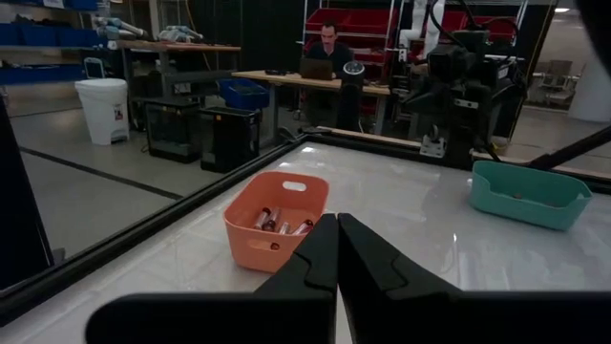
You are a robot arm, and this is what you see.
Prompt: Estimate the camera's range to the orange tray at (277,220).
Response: 0.43 metres

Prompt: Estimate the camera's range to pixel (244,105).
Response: 3.59 metres

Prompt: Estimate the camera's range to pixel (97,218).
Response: 1.91 metres

